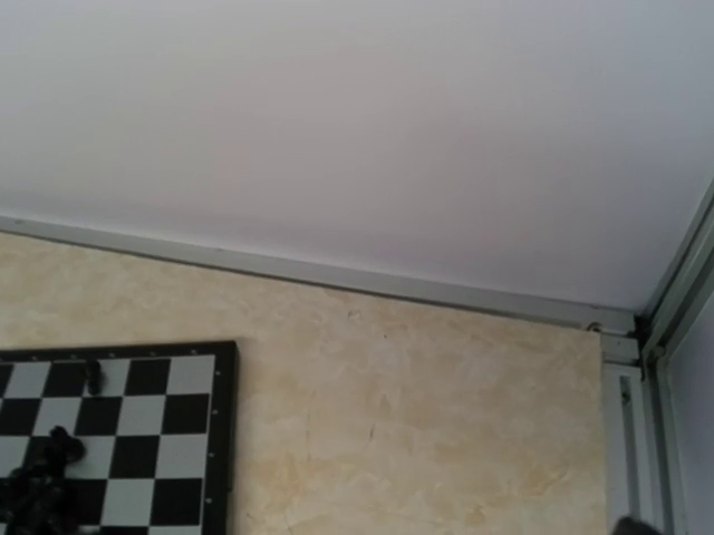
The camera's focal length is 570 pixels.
1. ok so point (431,326) and point (539,27), which one is further away from the camera in this shot
Answer in a sentence.
Point (431,326) is deeper.
2. Which is farther away in this picture, the board at (135,428) or point (639,37)? Answer in a sentence.
The board at (135,428) is farther.
3. Is point (673,399) in excess of 200 mm from the lens?
yep
4. Point (539,27) and the board at (135,428): distance? Tell me briefly.
Roughly 368 mm in a straight line.
5. If I'm looking through this camera, how far away is point (455,149)? Answer in a sentence.
The camera is 403 mm from point (455,149).
6. In terms of distance to the camera, which is greater: point (572,308) or point (264,405)? Tell me briefly.
Point (572,308), I'd say.
